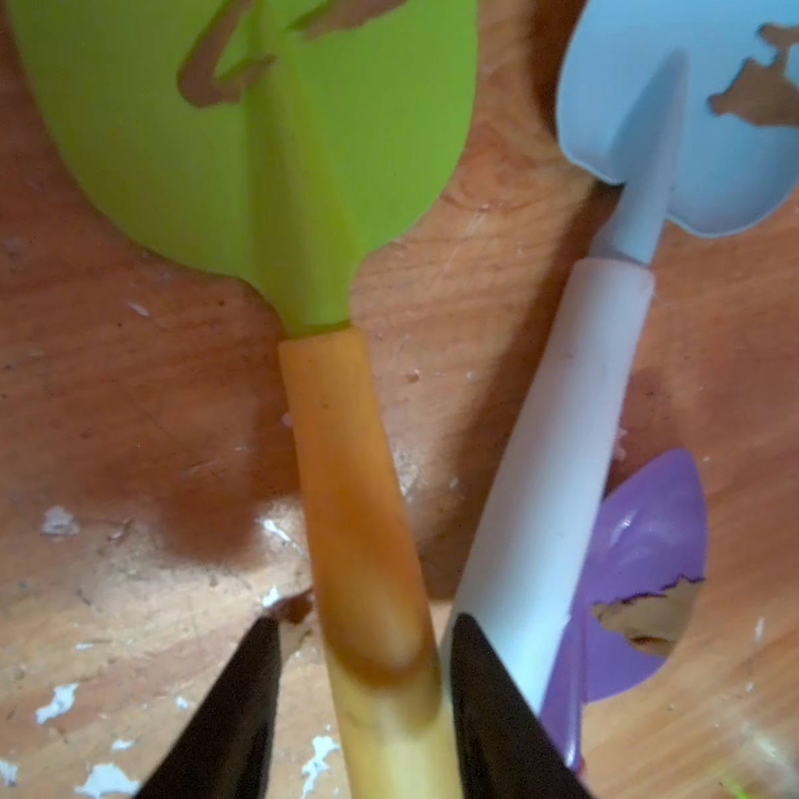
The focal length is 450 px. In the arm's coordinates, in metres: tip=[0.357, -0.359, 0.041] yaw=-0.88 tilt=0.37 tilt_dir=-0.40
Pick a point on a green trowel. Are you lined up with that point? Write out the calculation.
Green trowel: pixel (252, 139)
Where the gripper would land: (358, 639)
Offset right in the image ≈ -0.014 m
Offset up in the image ≈ 0.092 m
Image right, in the arm's axes = (cos(yaw), sin(yaw)) = (cos(-0.88), sin(-0.88)) = (0.637, -0.771)
Image up, in the arm's axes = (-sin(yaw), cos(yaw)) = (0.771, 0.637)
Move = offset right × image right + offset up × image up = -0.014 × (0.637, -0.771) + 0.092 × (0.771, 0.637) = (0.062, 0.069) m
New position = tip + move = (0.357, -0.359) + (0.062, 0.069) = (0.419, -0.290) m
Length of the move = √(0.062² + 0.069²) = 0.093 m
Lined up (within 0.02 m)? 0.093 ≥ 0.02, so no
